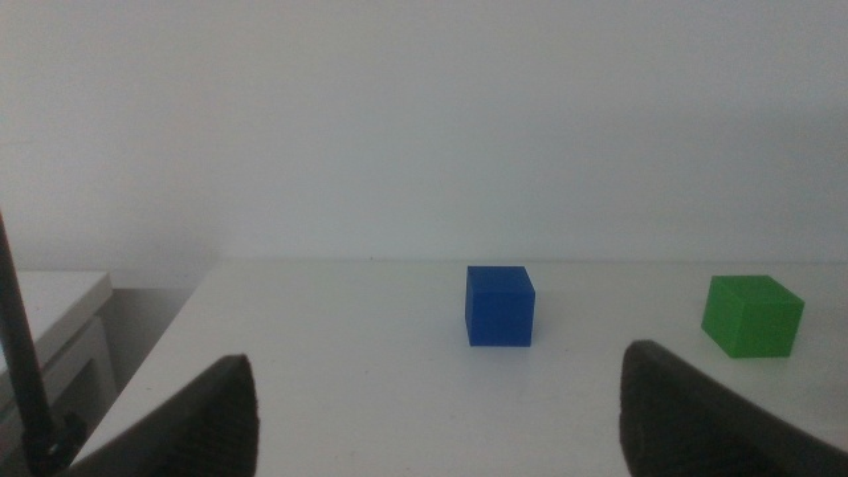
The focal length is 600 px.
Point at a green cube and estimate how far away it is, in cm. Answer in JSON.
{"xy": [753, 316], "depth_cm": 47.1}
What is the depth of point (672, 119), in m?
0.603
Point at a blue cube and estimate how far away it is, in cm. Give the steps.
Location: (500, 305)
Edges: (500, 266), (500, 346)
Span in the image = 346 - 266 = 80 px
Real span ~ 7.0 cm
Distance = focal length * real span / span in the image = 600 * 7.0 / 80 = 52.5 cm
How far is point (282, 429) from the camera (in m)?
0.409
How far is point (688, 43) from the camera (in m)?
0.575
